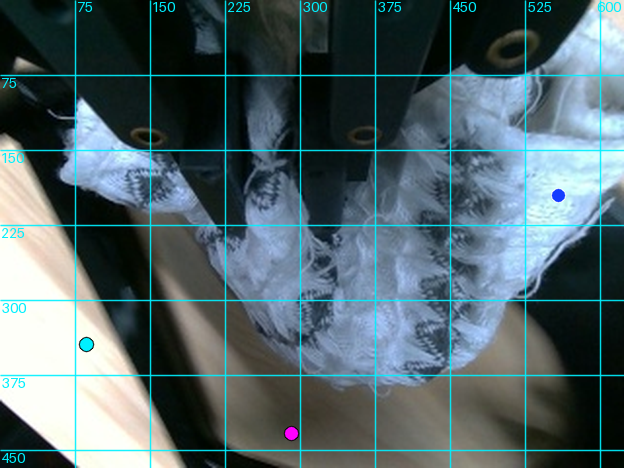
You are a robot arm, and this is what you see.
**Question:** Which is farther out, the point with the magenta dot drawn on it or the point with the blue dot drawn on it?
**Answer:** the point with the magenta dot drawn on it

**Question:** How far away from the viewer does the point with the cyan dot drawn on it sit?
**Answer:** 250 millimeters

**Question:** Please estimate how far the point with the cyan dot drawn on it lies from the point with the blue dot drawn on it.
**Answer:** 259 millimeters

